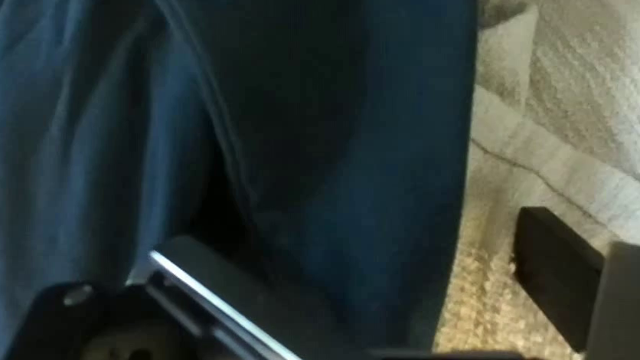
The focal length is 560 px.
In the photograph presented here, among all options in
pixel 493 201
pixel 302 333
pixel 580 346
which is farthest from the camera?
pixel 493 201

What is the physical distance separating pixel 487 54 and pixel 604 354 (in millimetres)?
119

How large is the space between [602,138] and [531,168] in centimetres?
2.3

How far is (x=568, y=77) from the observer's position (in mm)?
189

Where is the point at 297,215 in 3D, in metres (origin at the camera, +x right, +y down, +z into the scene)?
(-0.006, 0.009, 0.146)

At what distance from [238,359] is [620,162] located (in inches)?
5.50

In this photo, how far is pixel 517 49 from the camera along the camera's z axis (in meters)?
0.19

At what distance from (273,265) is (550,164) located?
9.4 centimetres

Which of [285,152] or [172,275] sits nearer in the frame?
[172,275]

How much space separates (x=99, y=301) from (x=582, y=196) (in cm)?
14.1

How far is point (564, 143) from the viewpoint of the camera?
0.598 feet

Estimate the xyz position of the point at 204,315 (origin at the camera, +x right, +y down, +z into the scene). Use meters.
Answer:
(-0.021, 0.024, 0.099)

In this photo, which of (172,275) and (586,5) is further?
(586,5)

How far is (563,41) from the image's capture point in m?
0.19

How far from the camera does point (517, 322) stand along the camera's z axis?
169mm

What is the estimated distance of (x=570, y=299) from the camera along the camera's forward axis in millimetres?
144

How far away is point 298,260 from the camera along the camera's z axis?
14.6 cm

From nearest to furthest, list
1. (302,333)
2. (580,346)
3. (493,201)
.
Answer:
(302,333) → (580,346) → (493,201)

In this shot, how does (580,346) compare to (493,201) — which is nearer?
(580,346)

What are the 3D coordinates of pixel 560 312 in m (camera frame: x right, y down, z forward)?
(0.059, 0.033, 0.149)

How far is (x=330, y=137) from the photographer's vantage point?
0.483 ft

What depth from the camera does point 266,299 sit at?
0.10 m

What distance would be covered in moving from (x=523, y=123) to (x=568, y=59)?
0.093ft
